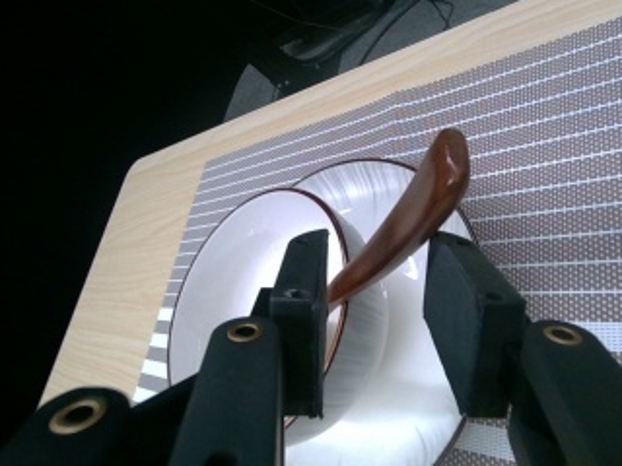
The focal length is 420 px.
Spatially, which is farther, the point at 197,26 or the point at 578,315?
the point at 197,26

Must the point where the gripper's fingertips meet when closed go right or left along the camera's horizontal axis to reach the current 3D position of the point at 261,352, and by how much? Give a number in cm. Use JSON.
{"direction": "left", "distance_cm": 2.3}

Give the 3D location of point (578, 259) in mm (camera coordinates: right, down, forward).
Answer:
(113, 11, 172)

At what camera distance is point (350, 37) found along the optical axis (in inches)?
61.05

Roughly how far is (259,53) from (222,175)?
118.4 centimetres

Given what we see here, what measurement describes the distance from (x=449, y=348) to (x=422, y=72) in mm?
237

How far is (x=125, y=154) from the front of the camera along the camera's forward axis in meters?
1.18

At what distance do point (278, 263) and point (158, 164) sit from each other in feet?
1.13

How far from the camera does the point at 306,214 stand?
19.4cm

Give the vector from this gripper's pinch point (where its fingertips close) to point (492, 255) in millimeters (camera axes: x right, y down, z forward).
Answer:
(72, 4, 86)

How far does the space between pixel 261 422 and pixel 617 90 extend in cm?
21.9

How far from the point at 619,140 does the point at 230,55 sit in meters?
1.50

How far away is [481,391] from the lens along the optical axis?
7.3 centimetres

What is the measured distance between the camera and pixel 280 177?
338 mm

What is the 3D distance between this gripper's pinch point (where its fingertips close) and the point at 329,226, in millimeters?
63

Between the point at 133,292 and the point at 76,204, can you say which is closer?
the point at 133,292

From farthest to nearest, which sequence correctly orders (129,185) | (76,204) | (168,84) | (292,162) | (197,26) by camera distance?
(197,26) → (168,84) → (76,204) → (129,185) → (292,162)

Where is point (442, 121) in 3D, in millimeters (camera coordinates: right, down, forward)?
(79, -67, 249)

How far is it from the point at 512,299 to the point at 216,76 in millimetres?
1534

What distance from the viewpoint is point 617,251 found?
6.43 inches

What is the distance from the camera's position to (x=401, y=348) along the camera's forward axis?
0.20 m

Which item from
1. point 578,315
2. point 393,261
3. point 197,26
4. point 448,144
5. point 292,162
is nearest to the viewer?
point 448,144

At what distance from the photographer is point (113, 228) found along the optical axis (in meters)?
0.53

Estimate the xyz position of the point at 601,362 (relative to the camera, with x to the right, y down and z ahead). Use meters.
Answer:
(0.042, 0.018, 0.058)

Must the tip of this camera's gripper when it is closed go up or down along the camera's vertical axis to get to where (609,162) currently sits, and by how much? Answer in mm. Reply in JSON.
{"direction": "up", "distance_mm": 38}

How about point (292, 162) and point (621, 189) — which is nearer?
point (621, 189)

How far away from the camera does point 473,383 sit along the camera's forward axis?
0.07 meters
